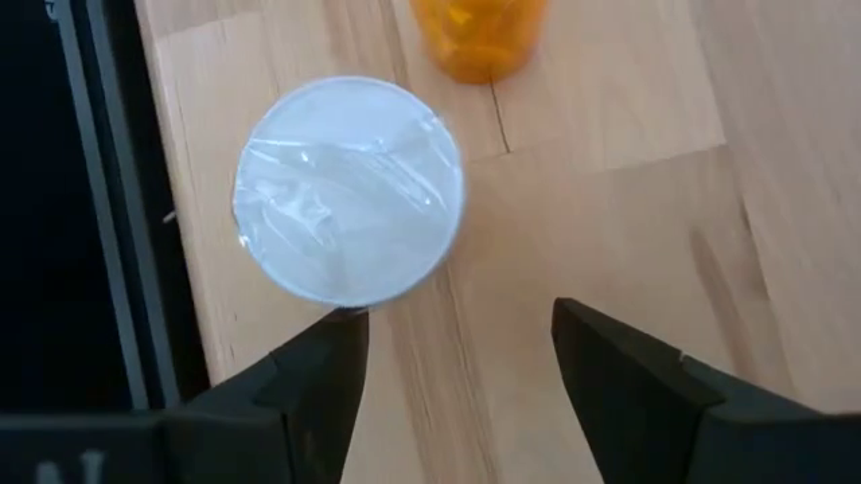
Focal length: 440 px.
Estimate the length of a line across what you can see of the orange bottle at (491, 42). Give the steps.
Physical span ≈ 3.5 cm
Endpoints: (424, 42), (534, 42)
Span in pixels = 534 - 424 = 110 px
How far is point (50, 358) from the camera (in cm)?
16.3
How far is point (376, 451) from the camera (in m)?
0.148
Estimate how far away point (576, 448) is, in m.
0.140
